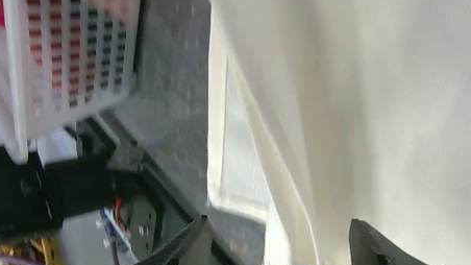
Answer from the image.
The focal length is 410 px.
To center on the cloth at (429, 65), the arm must translate right.
From the end effector fingertips to the basket at (45, 72) it is 0.24 m.
The approach depth from the fingertips to the cloth at (429, 65) is about 0.07 m.
